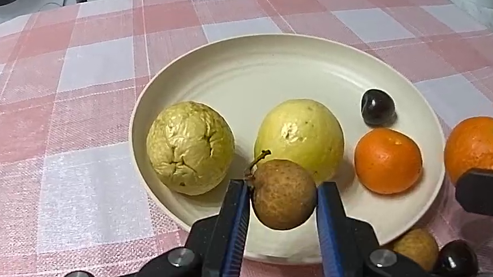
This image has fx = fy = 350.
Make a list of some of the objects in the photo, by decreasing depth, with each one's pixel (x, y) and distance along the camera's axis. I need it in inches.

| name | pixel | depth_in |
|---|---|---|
| cream plate | [243, 78] | 10.6 |
| dark cherry | [377, 106] | 9.2 |

